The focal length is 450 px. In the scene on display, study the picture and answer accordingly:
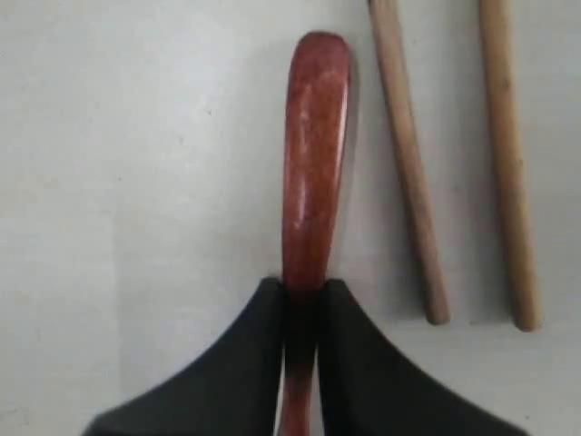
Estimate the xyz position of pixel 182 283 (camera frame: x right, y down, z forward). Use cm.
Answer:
(-2.9, 2.3, 12.3)

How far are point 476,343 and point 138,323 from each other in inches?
3.62

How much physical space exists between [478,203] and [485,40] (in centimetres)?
3.8

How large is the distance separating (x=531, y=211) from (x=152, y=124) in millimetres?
96

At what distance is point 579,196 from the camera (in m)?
0.109

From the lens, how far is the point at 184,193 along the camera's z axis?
11.7 centimetres

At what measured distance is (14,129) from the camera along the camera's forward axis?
118mm

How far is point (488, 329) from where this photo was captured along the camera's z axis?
11.8 centimetres

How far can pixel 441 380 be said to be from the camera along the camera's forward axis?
122 millimetres

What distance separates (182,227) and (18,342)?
0.062 metres

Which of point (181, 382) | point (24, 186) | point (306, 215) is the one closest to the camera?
point (181, 382)

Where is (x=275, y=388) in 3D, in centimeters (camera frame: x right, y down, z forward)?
(-0.3, 4.2, 10.0)

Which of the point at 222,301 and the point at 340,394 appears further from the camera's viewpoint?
the point at 222,301

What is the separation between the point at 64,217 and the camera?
0.122 metres

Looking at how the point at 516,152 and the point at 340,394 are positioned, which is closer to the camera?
the point at 340,394

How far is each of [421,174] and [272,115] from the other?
39 millimetres

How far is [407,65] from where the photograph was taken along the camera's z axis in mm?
106

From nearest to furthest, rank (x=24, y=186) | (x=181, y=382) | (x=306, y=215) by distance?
(x=181, y=382)
(x=306, y=215)
(x=24, y=186)

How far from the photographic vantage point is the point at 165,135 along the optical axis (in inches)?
4.51

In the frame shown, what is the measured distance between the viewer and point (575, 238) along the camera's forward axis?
4.36 inches

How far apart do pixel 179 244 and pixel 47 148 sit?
42 mm

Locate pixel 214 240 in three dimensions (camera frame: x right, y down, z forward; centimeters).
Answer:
(-2.0, 1.1, 11.9)
